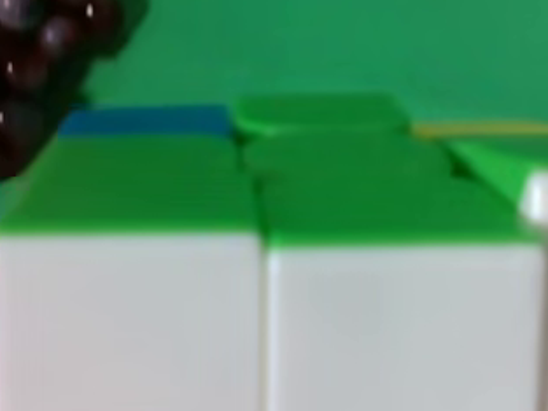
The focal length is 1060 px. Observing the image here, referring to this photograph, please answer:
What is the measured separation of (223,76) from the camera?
0.379m

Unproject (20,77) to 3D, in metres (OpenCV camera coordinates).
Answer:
(-0.090, -0.045, 0.378)

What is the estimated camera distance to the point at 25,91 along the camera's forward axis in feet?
1.248

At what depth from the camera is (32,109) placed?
376mm

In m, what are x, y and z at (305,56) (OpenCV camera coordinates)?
(0.011, -0.052, 0.370)

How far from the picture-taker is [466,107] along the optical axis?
0.347 metres

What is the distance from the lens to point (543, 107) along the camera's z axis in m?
0.337

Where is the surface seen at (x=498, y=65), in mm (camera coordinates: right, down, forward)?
(73, -46, 346)

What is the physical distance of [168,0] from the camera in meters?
0.392

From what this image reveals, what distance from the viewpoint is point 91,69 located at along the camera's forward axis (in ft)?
1.305

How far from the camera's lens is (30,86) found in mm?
380

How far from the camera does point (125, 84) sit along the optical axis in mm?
391
